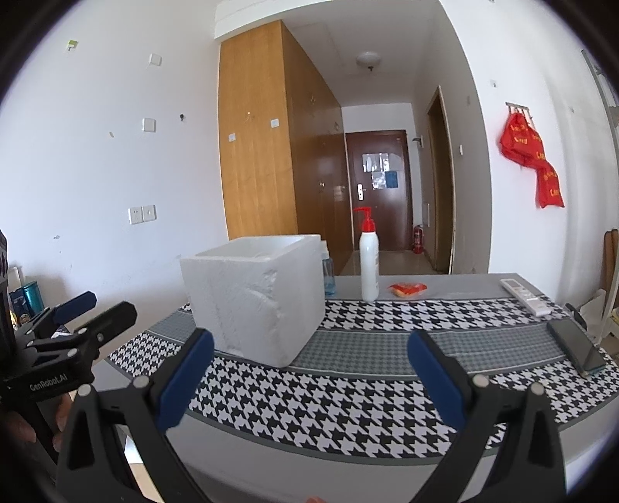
1. Work out how far point (188, 369) is from the foam box at (255, 294). A rough figure will do. Don't use digits.
eight inches
2. Give me the direct distance from point (167, 118) to the blue bottle at (329, 273). A rough figure will do. Don't use digits.
fifty-five inches
3. In terms of distance to the camera, which is greater: the blue bottle at (329, 273) or the foam box at (255, 294)?
the blue bottle
4. For this image, determine the depth of point (167, 118). A rough figure will do. Don't use digits.
forty-two inches
5. I'm trying to figure out if point (490, 169) or point (431, 284) is closer to the camera. Which?
point (431, 284)
6. Which object lies further away from the lens, point (277, 153) or point (188, 369)?
point (277, 153)
7. is point (198, 222) behind point (192, 373) depth-wise
Write 1 for yes and 0 for no.
1
